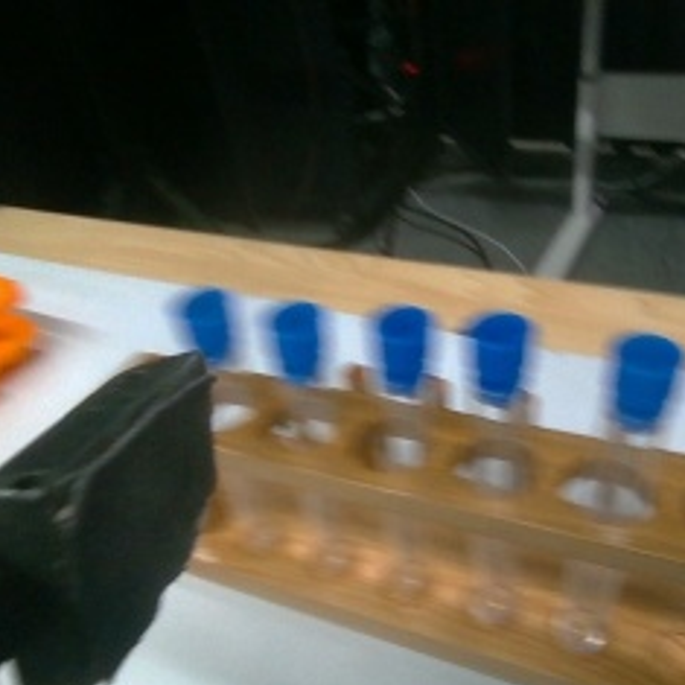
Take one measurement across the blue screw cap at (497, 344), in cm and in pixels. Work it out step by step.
Actual size: about 2.2 cm
Endpoints: (484, 399), (505, 312)
Apparent size = sqrt((505 - 484)^2 + (399 - 312)^2) = 89 px
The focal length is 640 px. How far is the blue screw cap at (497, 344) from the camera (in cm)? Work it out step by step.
Depth = focal length * actual size / apparent size = 640 * 2.2 / 89 = 15.8 cm
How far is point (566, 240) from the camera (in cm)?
162.0
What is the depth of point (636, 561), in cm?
15.2
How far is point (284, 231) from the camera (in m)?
1.699
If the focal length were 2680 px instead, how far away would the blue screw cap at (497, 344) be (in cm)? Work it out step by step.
Depth = focal length * actual size / apparent size = 2680 * 2.2 / 89 = 66.2 cm
